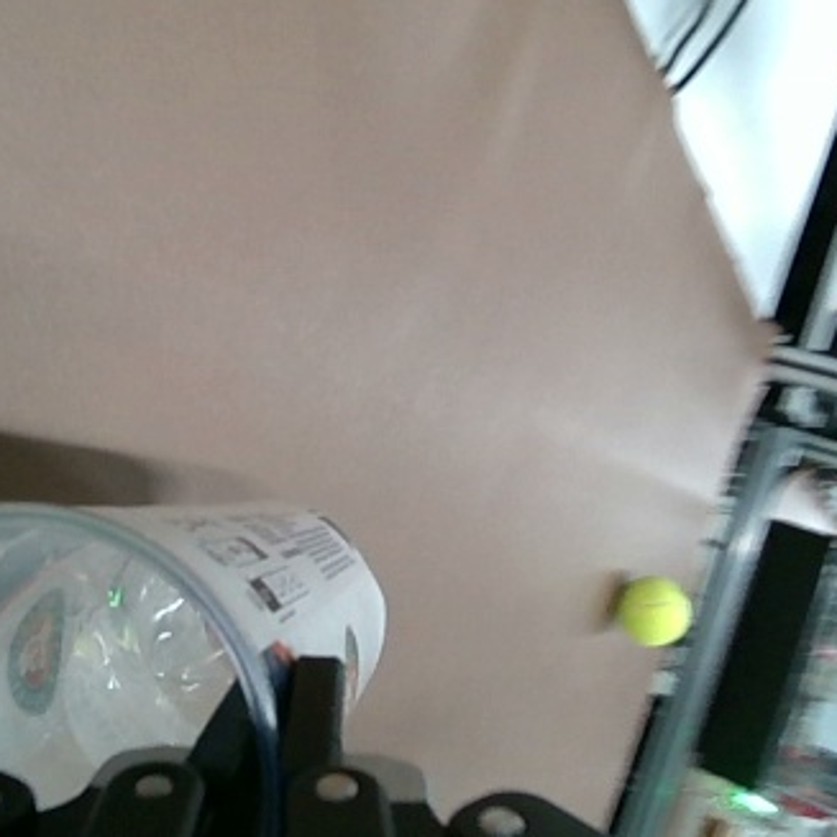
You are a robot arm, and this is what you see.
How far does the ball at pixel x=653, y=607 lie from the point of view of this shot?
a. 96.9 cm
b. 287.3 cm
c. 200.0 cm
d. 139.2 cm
a. 96.9 cm
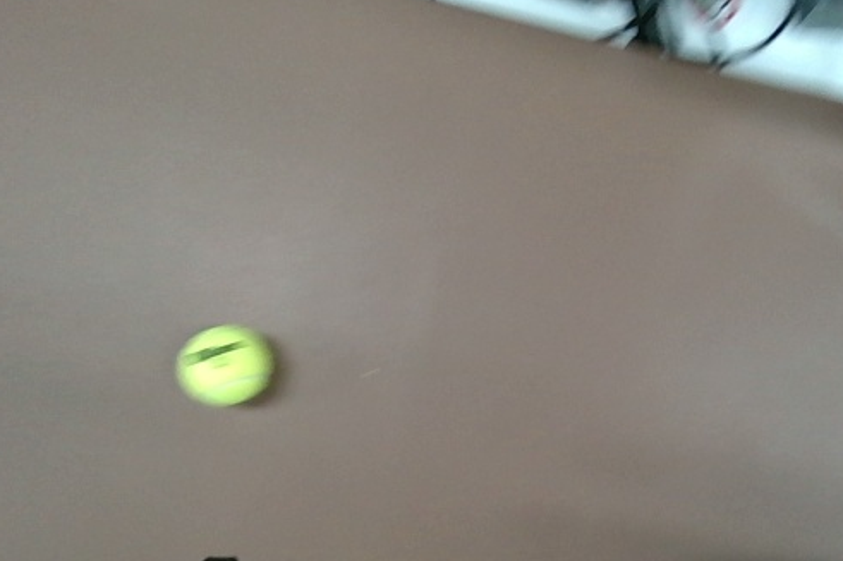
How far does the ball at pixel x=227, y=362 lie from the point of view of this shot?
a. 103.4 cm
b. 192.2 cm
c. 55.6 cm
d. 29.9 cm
c. 55.6 cm
